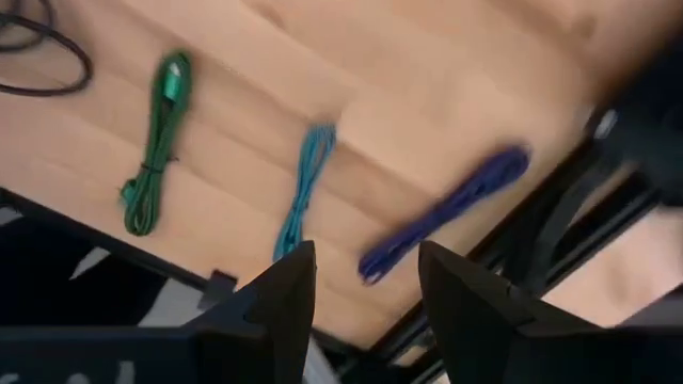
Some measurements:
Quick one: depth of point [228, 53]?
9.3 in.
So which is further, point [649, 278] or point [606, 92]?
Point [649, 278].
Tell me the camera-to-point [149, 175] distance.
10.9 in.
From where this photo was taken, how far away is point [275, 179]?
11.1 in.
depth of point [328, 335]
14.7 in.
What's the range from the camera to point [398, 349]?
14.1 in.
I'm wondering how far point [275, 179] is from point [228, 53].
3.9 in.
